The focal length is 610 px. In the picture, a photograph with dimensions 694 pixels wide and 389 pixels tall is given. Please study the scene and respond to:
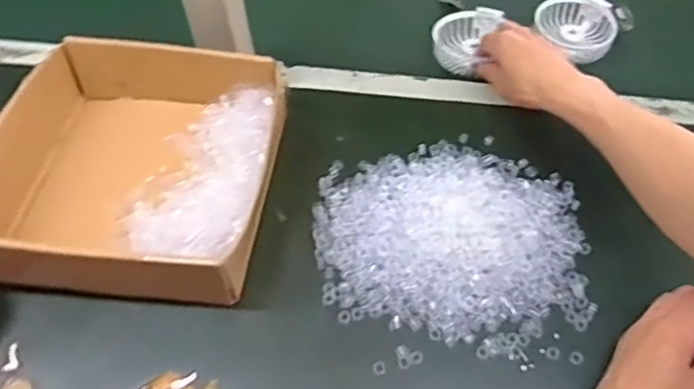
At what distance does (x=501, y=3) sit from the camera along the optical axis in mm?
956

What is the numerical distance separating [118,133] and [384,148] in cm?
24.7

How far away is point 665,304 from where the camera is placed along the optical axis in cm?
43.1

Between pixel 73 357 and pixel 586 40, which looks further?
pixel 586 40

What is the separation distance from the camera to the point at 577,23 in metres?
0.678

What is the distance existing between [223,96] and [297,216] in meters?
0.139

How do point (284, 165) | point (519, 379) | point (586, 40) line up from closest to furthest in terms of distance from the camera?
point (519, 379), point (284, 165), point (586, 40)

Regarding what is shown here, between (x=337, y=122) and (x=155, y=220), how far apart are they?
0.185 metres

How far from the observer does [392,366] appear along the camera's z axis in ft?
1.514

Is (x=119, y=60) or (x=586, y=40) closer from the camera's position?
(x=119, y=60)

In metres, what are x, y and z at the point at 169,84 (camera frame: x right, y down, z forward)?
(-0.163, -0.104, 0.587)

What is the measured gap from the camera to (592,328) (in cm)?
46.3

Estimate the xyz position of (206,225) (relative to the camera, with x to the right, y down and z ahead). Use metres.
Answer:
(-0.104, 0.022, 0.483)

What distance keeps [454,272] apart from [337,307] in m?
0.094

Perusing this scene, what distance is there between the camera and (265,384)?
46.1 cm

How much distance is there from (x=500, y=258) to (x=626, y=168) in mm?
118

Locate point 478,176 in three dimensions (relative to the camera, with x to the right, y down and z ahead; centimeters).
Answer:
(11.5, -1.6, 52.0)

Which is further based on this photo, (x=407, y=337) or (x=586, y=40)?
(x=586, y=40)

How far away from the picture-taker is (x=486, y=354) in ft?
1.517

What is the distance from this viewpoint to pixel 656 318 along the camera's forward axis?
1.373 ft

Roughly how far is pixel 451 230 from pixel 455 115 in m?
0.150

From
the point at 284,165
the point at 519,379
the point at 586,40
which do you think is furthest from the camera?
the point at 586,40

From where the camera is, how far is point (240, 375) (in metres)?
0.464
